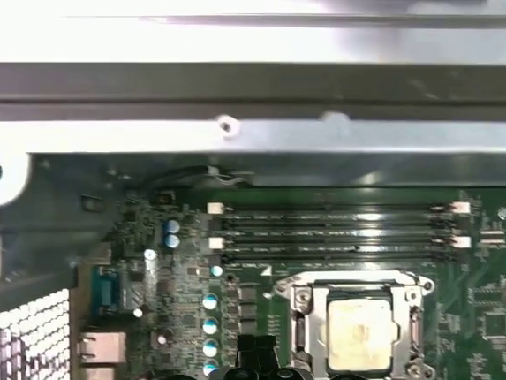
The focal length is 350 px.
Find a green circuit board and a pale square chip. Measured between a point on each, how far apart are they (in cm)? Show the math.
Green circuit board: pixel (223, 245), depth: about 20.7 cm
Pale square chip: pixel (361, 329), depth: about 21.3 cm
Offset across the image: about 9.9 cm
Depth offset = 21.3 - 20.7 = 0.6 cm
Distance = sqrt(offset across the image^2 + depth offset^2) = sqrt(9.9^2 + 0.6^2) = 9.9 cm
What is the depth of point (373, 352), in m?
0.213
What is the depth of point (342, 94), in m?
0.073
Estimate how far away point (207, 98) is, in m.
0.073
